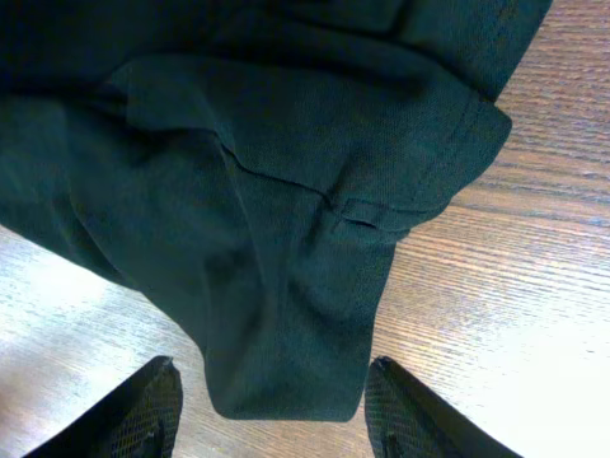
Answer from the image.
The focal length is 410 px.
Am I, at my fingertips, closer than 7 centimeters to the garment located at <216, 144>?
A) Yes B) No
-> B
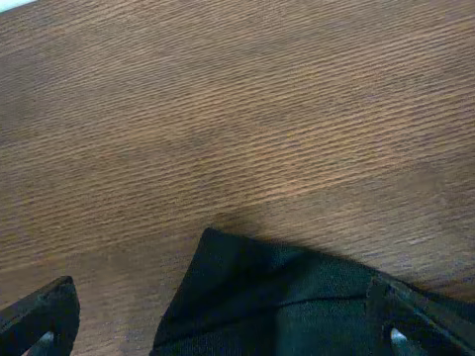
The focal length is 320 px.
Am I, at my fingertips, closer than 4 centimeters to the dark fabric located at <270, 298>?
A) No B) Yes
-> A
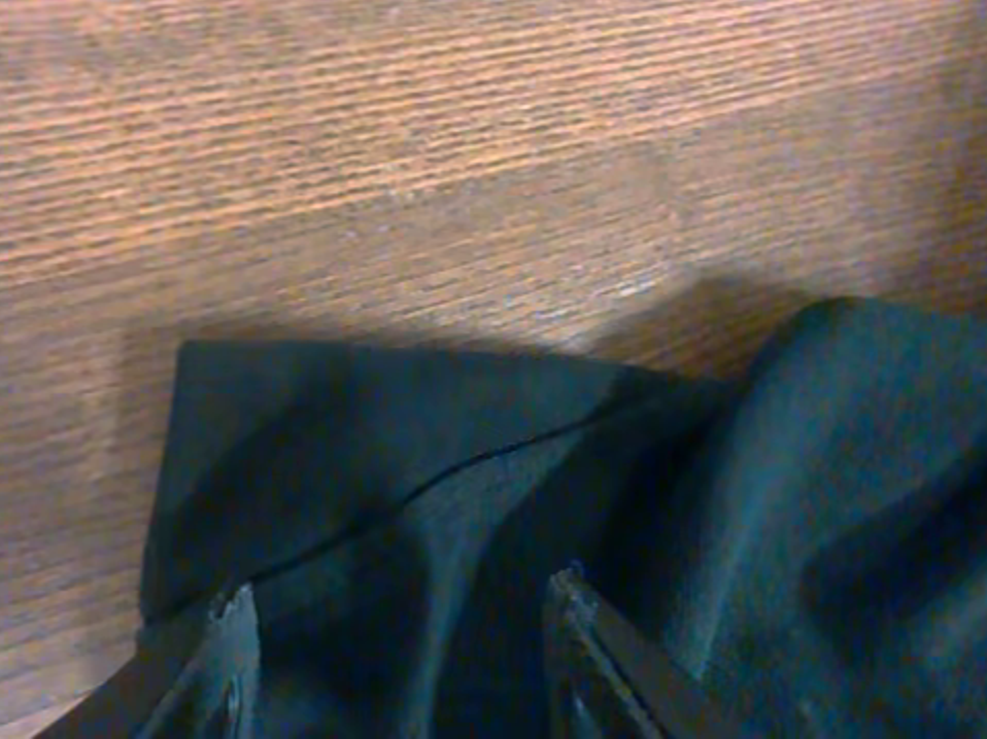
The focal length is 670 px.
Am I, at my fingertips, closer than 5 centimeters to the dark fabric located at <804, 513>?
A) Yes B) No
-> B
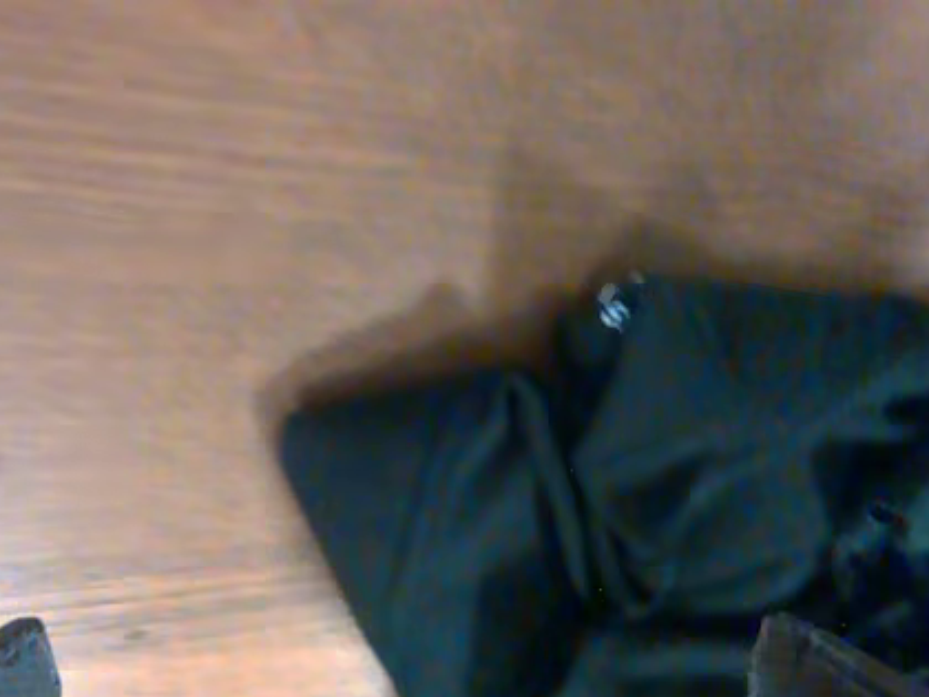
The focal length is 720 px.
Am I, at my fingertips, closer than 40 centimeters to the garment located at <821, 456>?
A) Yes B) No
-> A
